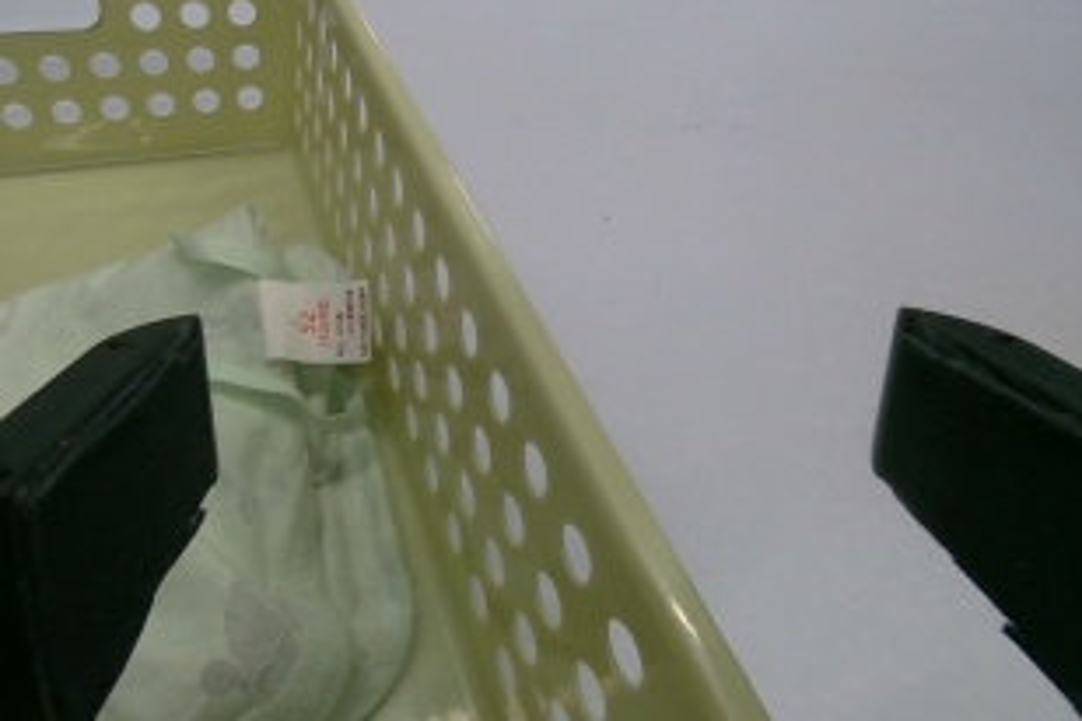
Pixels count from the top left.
Prompt: Quick check: is the small white label less than 1 cm wide?
Response: No.

Prompt: Looking at the frame, which way is the garment at x=260, y=526 from the small white label, up or down?
Response: Down.

